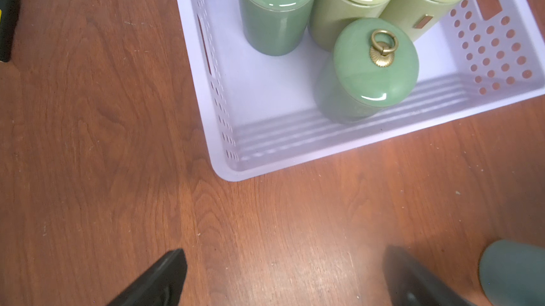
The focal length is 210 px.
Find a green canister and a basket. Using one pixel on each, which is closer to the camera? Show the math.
Green canister: pixel (368, 74), depth: about 18.1 cm
Basket: pixel (486, 62), depth: about 26.2 cm
Compare the depths: 18.1 < 26.2
Answer: green canister
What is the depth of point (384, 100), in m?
0.183
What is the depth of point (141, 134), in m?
0.244
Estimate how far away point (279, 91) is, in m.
0.267
